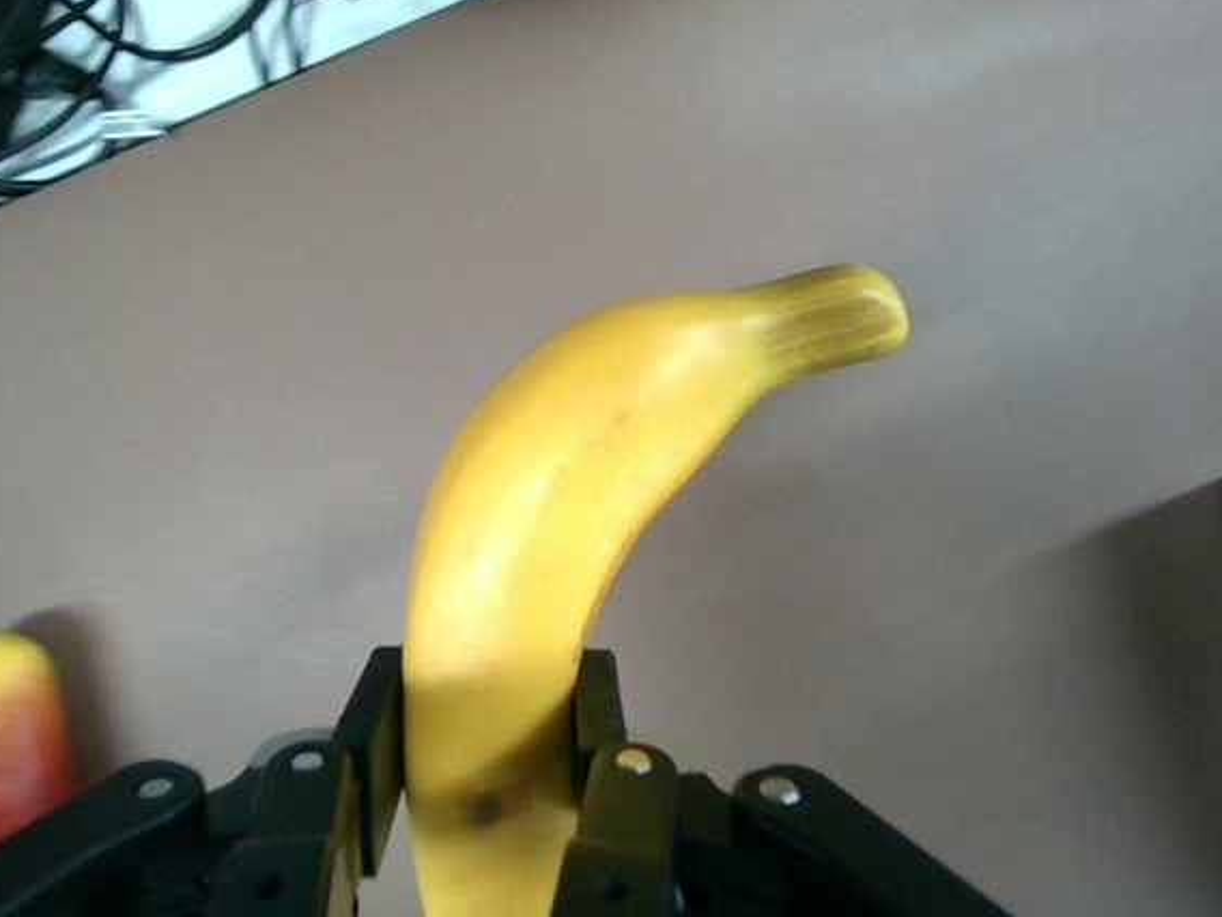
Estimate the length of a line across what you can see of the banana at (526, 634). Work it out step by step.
Actual size ≈ 10.6 cm
Opposite edges: (411, 821), (741, 288)
Size in pixels = √((741 - 411)² + (821 - 288)²) = 627 px
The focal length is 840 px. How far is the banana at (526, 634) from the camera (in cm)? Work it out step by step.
Depth = focal length · actual size / size in pixels = 840 · 10.6 / 627 = 14.2 cm
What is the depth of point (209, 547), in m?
0.335
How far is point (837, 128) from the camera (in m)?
0.335
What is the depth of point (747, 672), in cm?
32.1
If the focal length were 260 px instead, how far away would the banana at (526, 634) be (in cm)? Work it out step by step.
Depth = focal length · actual size / size in pixels = 260 · 10.6 / 627 = 4.4 cm
